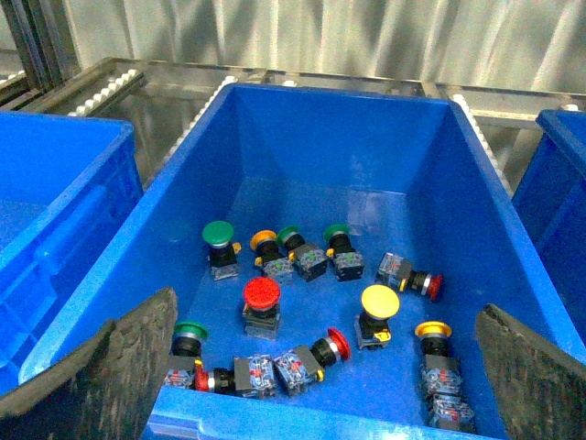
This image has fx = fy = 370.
Depth of the spot at (536, 403) from the viewer?
[a] 0.078 metres
[b] 0.115 metres
Answer: [a]
I'd like the distance from the camera to the spot at (298, 192).
[a] 0.975 metres
[b] 0.643 metres
Answer: [b]
Check which of the spot at (234, 99) and the spot at (62, 312) is farther from the camera.
[a] the spot at (62, 312)
[b] the spot at (234, 99)
Answer: [b]
